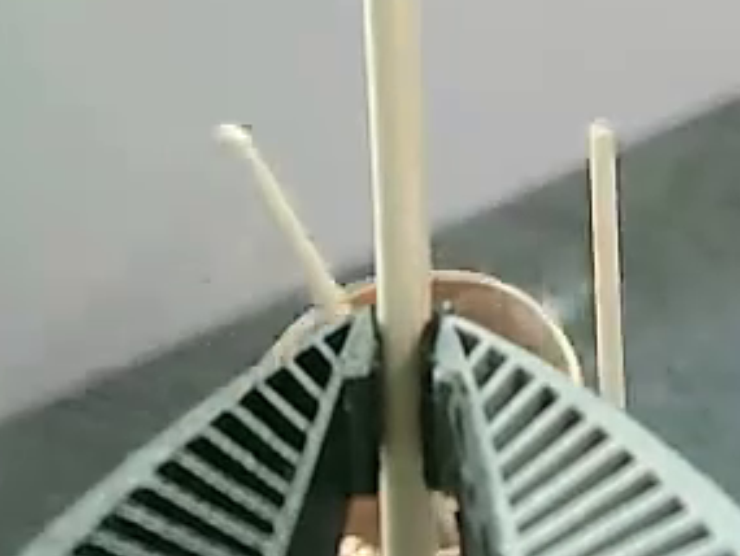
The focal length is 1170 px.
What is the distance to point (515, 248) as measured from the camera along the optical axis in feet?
1.822

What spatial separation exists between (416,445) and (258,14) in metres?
0.378

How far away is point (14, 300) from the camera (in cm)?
53.9

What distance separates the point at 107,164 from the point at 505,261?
185 millimetres

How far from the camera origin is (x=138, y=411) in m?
0.559

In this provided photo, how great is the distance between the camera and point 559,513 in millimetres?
97

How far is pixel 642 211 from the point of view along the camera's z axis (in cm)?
54.4

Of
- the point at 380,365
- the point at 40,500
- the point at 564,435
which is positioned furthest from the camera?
the point at 40,500

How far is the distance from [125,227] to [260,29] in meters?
0.110

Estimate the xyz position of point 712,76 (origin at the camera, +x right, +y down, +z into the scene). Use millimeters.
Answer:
(179, -104, 596)

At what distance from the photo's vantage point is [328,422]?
11.5 cm

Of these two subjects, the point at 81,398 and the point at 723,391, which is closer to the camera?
the point at 723,391

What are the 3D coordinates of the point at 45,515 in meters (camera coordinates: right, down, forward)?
(-0.139, 0.101, 0.532)

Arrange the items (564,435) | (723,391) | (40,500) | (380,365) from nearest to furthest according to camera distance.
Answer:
(564,435), (380,365), (723,391), (40,500)

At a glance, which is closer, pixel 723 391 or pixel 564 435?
pixel 564 435

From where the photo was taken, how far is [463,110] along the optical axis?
21.96 inches

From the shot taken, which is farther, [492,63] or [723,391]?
[492,63]

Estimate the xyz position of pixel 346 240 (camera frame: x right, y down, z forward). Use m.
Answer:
(-0.012, -0.019, 0.582)

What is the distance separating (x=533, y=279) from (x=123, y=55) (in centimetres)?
20.5

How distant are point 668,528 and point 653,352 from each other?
1.329 ft

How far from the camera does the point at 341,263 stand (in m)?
0.589

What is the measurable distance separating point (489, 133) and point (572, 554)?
1.602ft

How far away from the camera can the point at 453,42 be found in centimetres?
53.3
